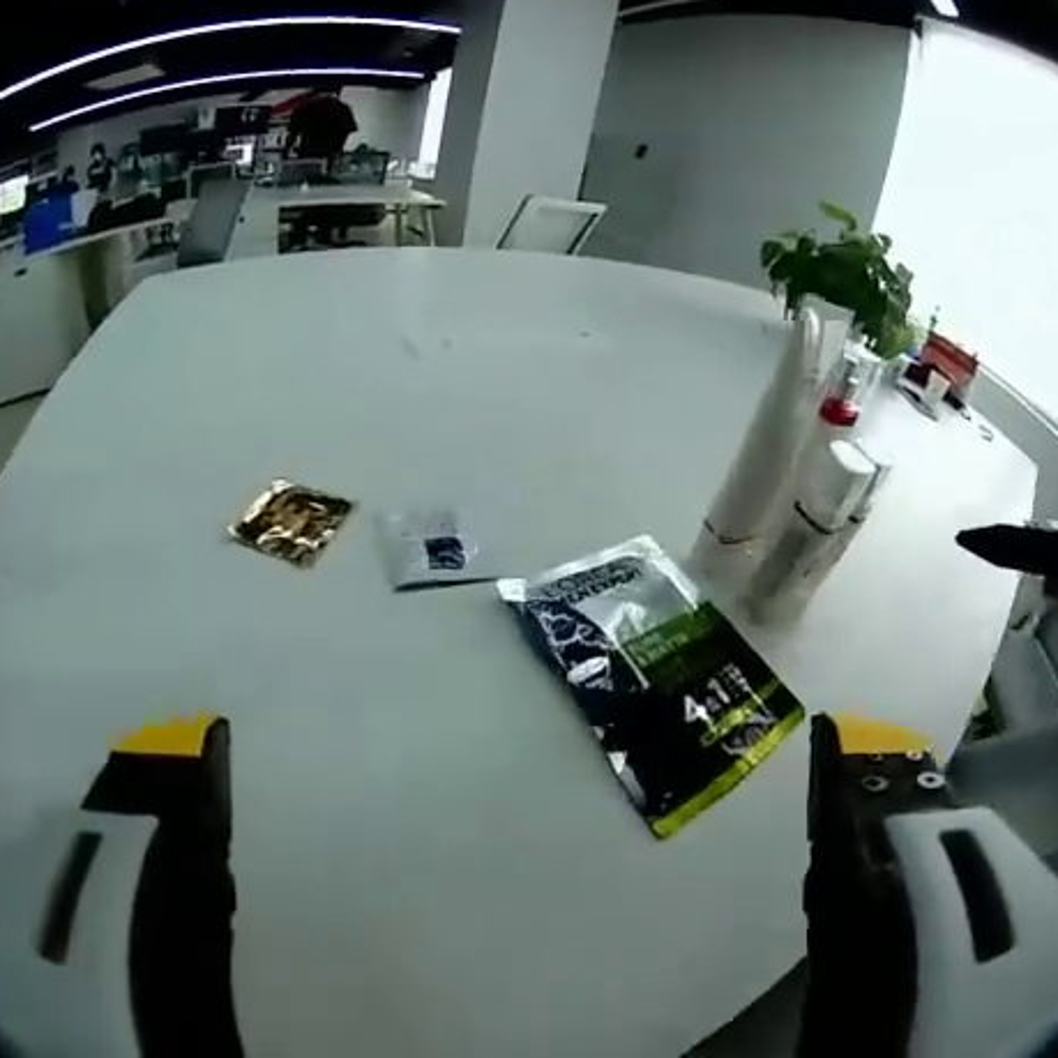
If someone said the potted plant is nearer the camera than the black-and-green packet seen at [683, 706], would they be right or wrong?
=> wrong
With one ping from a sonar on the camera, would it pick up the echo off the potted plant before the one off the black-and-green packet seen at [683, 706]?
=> no
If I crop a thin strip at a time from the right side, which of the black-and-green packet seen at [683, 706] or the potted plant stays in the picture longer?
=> the black-and-green packet
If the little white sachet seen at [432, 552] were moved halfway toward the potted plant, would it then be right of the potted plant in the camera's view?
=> no
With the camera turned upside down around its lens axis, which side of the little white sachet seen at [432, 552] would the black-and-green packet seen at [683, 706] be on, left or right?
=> left
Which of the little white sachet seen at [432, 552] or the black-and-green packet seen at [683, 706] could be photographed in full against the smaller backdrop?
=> the little white sachet
